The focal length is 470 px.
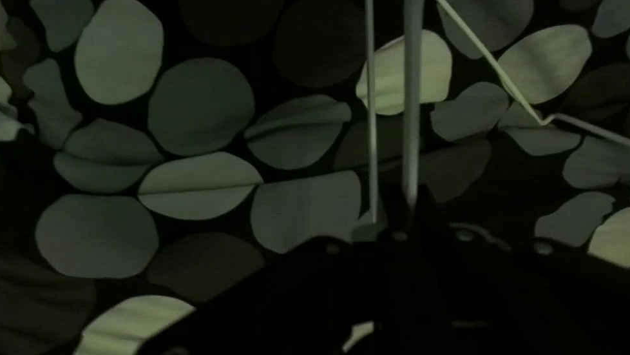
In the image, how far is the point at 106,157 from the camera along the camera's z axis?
38.5 centimetres

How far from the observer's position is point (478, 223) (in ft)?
1.483

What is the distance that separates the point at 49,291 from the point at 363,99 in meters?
0.315

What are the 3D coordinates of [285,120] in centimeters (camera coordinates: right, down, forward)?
(-2.4, -4.6, 37.8)

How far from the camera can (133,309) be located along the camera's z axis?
430 mm

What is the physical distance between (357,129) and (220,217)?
5.36 inches

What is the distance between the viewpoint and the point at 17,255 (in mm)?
402

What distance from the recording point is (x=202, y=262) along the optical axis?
40.9 centimetres

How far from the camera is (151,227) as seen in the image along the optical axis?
0.386 m

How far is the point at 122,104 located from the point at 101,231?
104 mm

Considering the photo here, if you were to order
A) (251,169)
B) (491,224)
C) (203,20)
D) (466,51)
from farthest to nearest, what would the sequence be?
(491,224) → (466,51) → (251,169) → (203,20)

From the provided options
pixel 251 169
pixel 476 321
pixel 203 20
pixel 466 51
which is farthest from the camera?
pixel 466 51

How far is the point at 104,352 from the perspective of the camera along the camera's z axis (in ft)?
1.398

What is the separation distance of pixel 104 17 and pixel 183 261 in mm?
209

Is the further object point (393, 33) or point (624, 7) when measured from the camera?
point (624, 7)

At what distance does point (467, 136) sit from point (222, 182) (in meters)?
0.232

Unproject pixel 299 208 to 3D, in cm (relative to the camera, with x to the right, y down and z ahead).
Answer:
(-1.3, 2.6, 39.9)

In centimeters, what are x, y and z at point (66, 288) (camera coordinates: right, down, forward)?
(-21.4, 9.6, 41.0)

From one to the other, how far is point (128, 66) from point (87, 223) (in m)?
0.130

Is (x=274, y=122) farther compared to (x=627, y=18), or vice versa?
(x=627, y=18)

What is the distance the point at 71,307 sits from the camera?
41.6 centimetres

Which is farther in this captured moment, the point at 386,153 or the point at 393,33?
the point at 386,153

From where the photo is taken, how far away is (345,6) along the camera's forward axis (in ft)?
1.202
